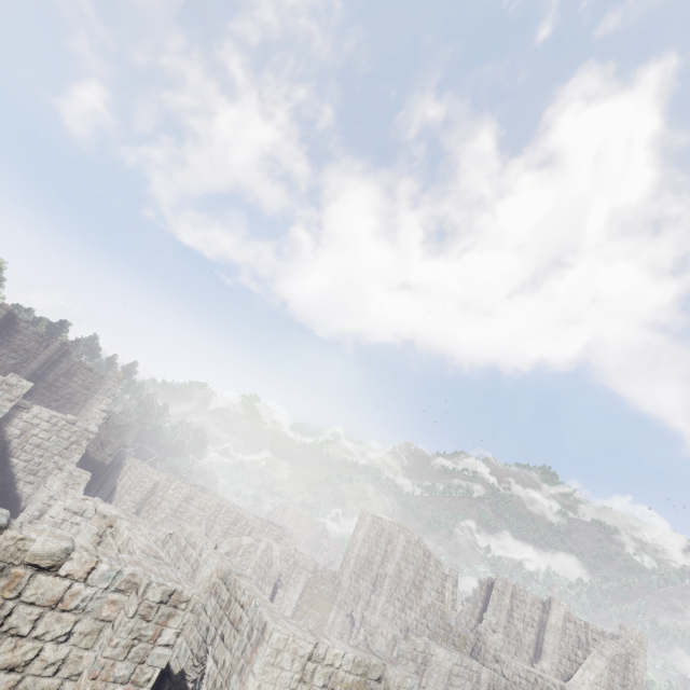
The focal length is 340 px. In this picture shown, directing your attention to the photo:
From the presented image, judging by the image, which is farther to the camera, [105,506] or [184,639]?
[184,639]

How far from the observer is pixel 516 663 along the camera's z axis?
20766mm

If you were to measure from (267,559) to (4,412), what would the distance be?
19886mm

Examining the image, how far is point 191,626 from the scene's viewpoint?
11875 millimetres

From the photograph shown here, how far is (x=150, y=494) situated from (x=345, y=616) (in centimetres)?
1987

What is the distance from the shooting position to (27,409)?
2083 cm

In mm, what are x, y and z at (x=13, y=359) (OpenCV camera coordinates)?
(-26351, 1157, 27422)

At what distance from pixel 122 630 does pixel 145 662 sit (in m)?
0.90

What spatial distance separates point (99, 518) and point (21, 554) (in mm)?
5203

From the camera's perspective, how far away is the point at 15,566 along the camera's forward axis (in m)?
6.02

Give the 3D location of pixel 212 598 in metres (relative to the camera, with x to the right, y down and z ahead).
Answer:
(-4.58, 8.81, 11.97)

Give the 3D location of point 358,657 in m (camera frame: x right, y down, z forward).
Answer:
(0.40, 9.36, 10.34)

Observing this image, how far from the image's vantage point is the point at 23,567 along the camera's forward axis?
20.0ft

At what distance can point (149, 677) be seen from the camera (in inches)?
272

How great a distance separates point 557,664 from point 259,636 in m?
30.2

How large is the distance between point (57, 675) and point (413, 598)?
1078 inches

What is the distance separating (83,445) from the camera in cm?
2253

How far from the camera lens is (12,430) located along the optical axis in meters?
20.4

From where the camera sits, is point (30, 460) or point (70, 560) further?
point (30, 460)

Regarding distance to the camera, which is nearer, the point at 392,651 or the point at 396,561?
the point at 392,651

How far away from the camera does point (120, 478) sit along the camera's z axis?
29703mm

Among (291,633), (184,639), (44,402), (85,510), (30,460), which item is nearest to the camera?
(291,633)

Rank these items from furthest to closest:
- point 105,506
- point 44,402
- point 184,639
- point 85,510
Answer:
point 44,402
point 85,510
point 184,639
point 105,506
